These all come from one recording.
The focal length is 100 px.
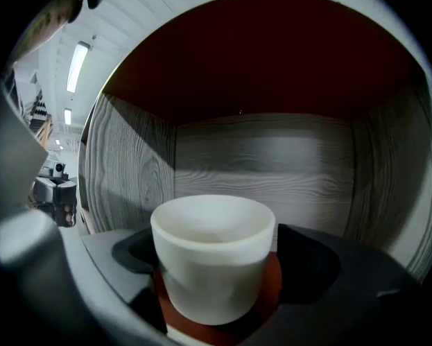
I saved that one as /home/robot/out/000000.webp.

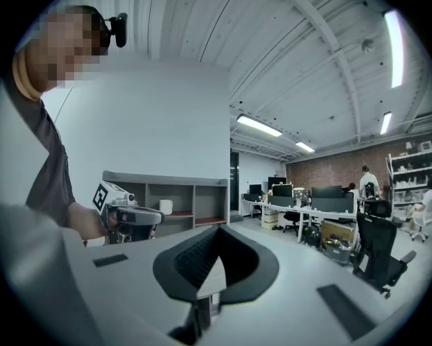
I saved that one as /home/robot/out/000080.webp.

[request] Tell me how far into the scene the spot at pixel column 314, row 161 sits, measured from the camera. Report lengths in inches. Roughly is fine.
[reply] Its depth is about 137in.
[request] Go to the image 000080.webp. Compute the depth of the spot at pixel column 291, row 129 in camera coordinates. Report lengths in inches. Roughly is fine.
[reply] Close to 97in.
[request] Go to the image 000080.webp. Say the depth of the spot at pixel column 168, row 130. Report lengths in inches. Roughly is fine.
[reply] 31in, roughly.
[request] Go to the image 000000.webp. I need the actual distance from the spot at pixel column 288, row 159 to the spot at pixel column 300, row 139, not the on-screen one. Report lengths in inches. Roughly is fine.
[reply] approx 4in
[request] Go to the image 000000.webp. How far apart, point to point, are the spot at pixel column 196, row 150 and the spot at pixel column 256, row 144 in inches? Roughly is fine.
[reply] My estimate is 12in.
